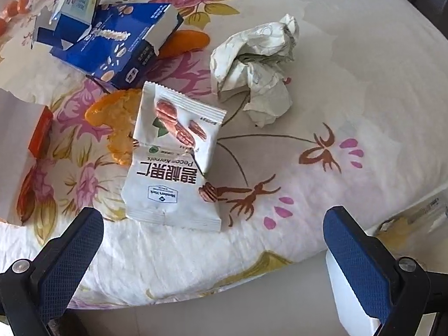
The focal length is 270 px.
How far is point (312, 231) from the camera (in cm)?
15.8
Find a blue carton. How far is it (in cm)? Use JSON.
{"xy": [120, 48], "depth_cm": 21.2}
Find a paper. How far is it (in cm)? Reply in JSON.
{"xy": [247, 62], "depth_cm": 18.8}
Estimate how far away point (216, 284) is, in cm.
16.0
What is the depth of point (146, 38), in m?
0.21
